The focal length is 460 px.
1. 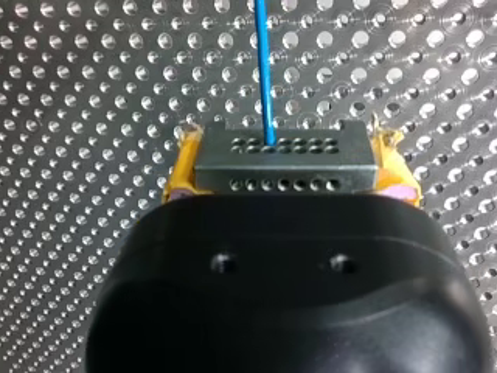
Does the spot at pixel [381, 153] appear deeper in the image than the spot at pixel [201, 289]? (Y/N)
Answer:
Y
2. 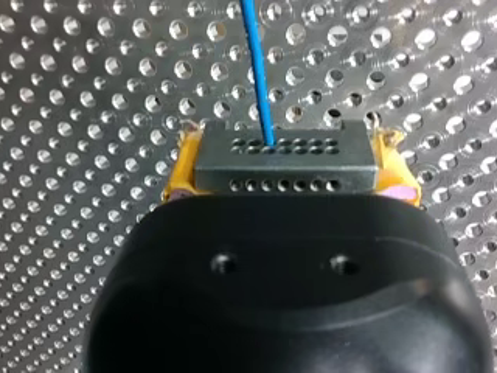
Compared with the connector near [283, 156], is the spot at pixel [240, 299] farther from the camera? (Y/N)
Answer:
N
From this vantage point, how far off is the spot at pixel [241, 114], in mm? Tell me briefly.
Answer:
It's about 253 millimeters away.
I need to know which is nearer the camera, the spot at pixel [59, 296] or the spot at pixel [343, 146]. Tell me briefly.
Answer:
The spot at pixel [343, 146], by the look of it.
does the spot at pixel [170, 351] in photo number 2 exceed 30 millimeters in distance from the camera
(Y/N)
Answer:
Y
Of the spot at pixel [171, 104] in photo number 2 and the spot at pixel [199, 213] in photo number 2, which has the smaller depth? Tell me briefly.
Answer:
Closer: the spot at pixel [199, 213] in photo number 2
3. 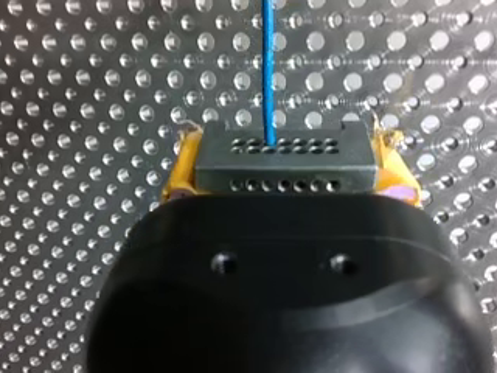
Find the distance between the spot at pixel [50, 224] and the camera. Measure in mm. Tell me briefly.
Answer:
Estimated at 331 millimeters.
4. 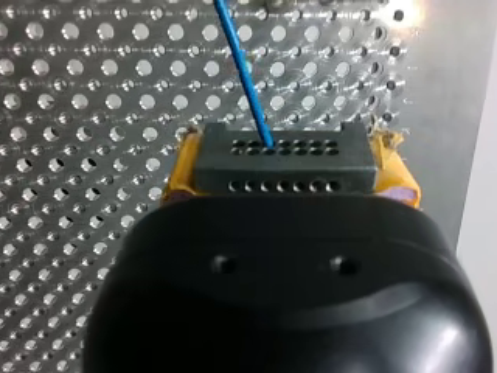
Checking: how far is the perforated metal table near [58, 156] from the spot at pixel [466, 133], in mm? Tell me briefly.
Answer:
~264 millimeters
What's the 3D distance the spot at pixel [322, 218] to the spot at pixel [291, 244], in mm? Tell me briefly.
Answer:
roughly 9 millimeters
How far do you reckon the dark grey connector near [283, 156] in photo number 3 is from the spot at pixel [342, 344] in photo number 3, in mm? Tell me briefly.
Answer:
58 millimeters
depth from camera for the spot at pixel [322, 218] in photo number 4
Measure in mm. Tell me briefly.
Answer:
Somewhere near 80 millimeters.
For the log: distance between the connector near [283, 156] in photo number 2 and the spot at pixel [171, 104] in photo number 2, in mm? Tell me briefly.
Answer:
About 161 millimeters apart.
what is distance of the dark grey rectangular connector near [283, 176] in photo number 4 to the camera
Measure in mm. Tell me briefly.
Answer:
I'd say 109 millimeters.
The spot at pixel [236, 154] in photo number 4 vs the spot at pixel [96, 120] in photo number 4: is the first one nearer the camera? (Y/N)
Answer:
Y
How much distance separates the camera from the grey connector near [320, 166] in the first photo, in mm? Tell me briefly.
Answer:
Somewhere near 109 millimeters.
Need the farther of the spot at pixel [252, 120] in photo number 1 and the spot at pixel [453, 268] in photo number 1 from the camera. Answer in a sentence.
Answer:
The spot at pixel [252, 120] in photo number 1 is the farther one.
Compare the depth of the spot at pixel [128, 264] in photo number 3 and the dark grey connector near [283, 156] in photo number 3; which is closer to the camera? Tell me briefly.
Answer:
The spot at pixel [128, 264] in photo number 3, it seems.
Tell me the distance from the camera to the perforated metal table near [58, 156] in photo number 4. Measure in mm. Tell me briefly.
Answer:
Looks like 302 millimeters.
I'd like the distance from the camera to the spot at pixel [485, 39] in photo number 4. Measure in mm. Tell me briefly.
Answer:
280 millimeters, roughly.
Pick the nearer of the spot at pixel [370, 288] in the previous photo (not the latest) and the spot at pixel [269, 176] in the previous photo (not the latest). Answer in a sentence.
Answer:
The spot at pixel [370, 288] in the previous photo (not the latest) is nearer the lens.
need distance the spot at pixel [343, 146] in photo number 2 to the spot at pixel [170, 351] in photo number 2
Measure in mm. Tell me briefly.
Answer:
approx 69 millimeters
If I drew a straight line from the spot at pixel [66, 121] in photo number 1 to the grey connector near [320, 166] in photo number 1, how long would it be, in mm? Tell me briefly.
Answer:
That's roughly 284 millimeters.
